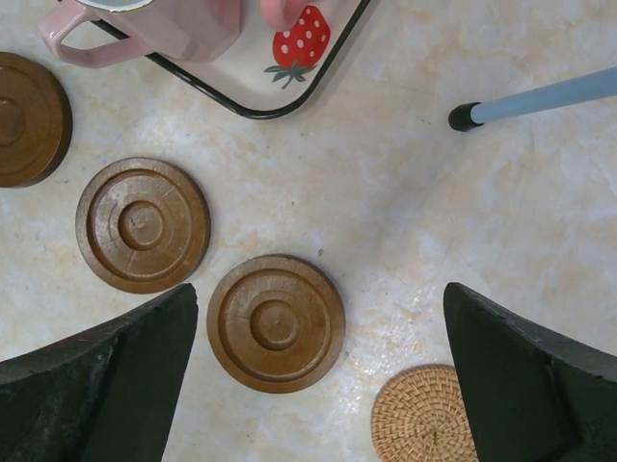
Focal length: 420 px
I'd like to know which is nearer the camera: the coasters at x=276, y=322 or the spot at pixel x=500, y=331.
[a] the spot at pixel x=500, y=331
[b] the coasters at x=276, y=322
[a] the spot at pixel x=500, y=331

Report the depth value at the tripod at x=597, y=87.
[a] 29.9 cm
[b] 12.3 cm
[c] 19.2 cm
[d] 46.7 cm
[c] 19.2 cm

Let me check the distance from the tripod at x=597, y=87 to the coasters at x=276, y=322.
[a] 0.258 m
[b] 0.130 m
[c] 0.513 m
[a] 0.258 m

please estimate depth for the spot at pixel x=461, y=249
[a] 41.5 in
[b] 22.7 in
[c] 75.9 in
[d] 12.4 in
[d] 12.4 in

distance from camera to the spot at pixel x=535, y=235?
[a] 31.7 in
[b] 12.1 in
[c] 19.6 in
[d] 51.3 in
[b] 12.1 in

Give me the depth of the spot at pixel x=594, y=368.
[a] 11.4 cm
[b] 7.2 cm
[b] 7.2 cm

